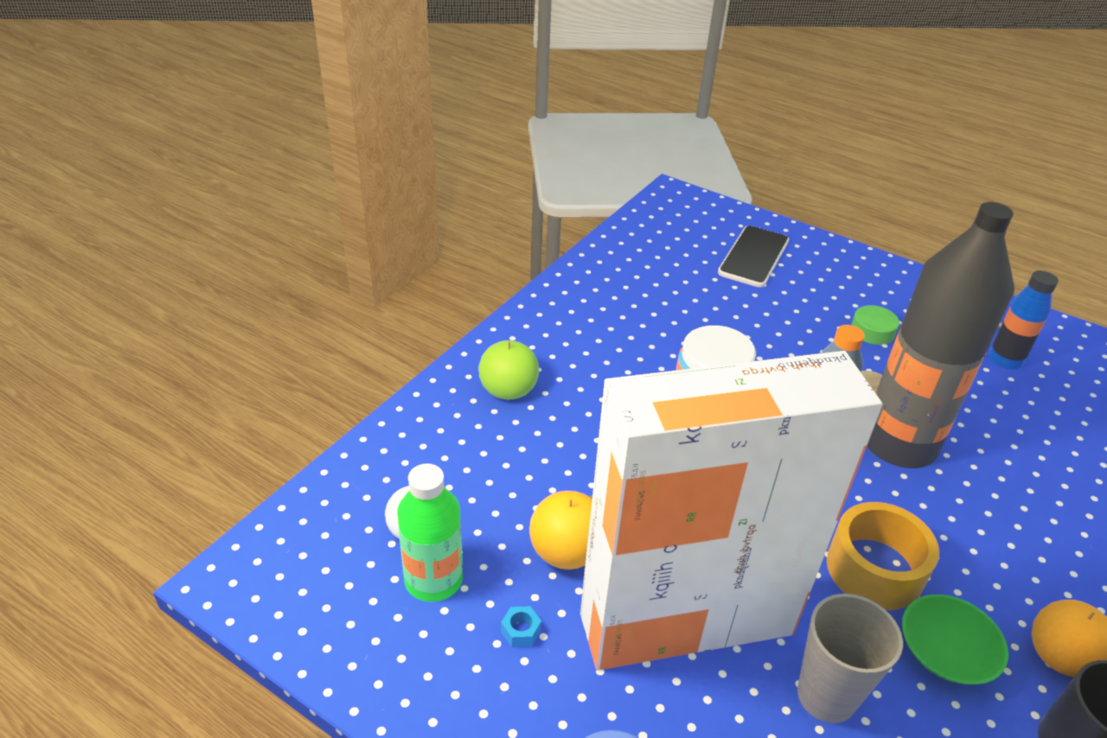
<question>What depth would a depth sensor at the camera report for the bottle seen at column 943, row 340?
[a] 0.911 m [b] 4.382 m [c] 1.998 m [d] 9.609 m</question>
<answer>a</answer>
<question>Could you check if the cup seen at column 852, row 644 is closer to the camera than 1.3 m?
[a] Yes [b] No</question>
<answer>a</answer>
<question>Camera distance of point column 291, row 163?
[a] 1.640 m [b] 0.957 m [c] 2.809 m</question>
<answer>c</answer>
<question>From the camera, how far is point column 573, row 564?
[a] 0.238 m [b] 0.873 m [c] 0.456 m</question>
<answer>b</answer>
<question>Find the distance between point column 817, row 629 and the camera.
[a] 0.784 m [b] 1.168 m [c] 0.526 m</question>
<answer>a</answer>
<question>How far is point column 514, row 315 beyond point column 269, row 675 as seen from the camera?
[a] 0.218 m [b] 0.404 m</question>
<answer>b</answer>
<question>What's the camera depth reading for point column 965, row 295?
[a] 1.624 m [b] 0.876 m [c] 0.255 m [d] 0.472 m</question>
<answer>b</answer>
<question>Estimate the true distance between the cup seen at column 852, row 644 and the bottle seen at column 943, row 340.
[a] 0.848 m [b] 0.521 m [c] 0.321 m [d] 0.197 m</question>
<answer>c</answer>
